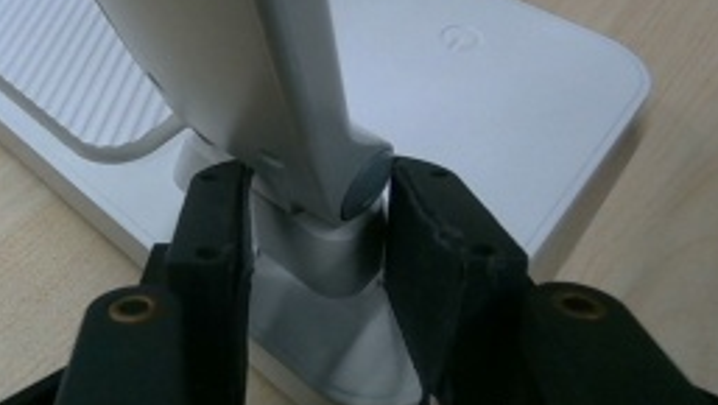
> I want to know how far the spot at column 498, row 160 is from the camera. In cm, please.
~13.6 centimetres
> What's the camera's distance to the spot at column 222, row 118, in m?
~0.080 metres
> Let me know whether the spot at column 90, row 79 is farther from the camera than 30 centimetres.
Nope
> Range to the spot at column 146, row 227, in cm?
~11.6 centimetres
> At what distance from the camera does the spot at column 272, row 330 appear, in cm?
~10.8 centimetres
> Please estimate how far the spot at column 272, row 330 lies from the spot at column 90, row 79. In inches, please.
~2.9 inches
